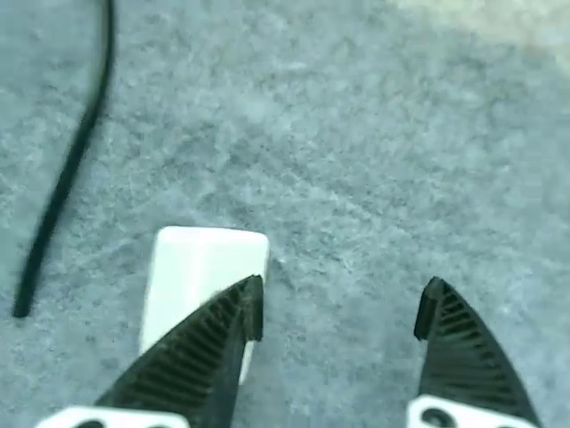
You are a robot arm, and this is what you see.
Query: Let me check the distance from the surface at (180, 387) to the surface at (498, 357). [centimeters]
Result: 7.1
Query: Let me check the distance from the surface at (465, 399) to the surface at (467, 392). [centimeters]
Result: 0.2
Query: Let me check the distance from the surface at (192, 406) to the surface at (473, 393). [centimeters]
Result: 5.7
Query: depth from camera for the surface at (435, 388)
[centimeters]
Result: 8.4
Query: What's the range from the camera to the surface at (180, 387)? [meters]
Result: 0.086
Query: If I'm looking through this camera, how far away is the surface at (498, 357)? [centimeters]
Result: 9.2
